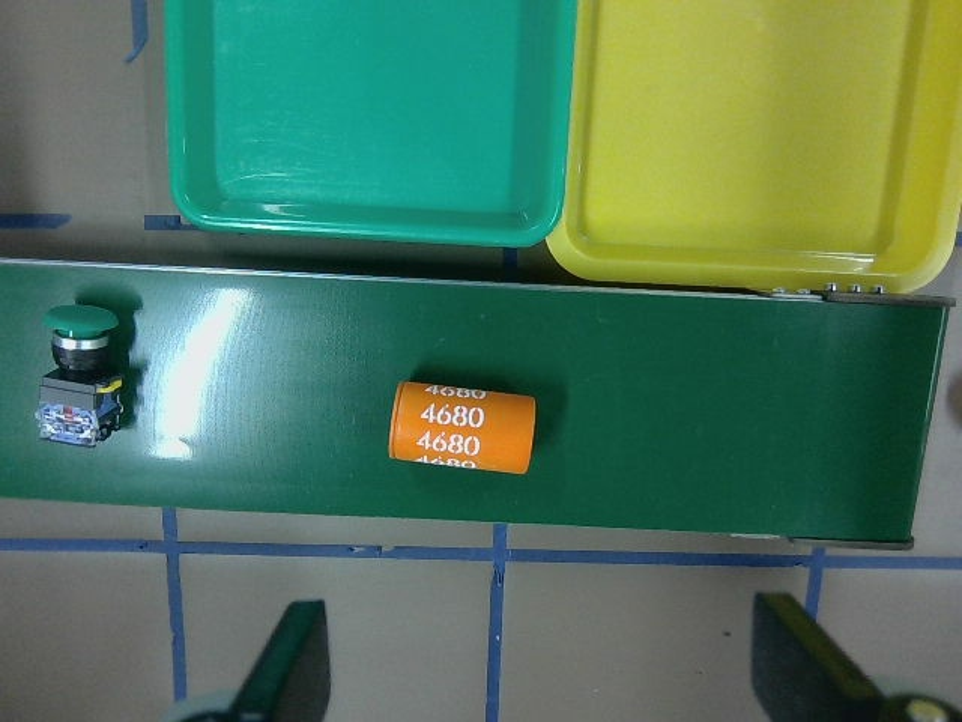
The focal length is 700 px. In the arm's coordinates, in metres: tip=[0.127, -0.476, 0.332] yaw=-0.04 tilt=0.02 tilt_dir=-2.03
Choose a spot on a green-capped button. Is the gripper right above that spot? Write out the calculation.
Green-capped button: at (75, 322)
Going straight down, the gripper lands at: (509, 406)
Offset right in the picture ≈ -0.252 m
Offset up in the picture ≈ 0.052 m
Picture right, in the arm's axes = (cos(yaw), sin(yaw)) = (cos(-0.04), sin(-0.04)) = (0.999, -0.040)
Picture up, in the arm's axes = (-sin(yaw), cos(yaw)) = (0.040, 0.999)
Move = offset right × picture right + offset up × picture up = -0.252 × (0.999, -0.040) + 0.052 × (0.040, 0.999) = (-0.250, 0.062) m
New position = tip + move = (0.127, -0.476) + (-0.250, 0.062) = (-0.123, -0.414) m
Distance to move = √((-0.250)² + 0.062²) = 0.258 m
Lined up (within 0.02 m)? 0.258 ≥ 0.02, so no
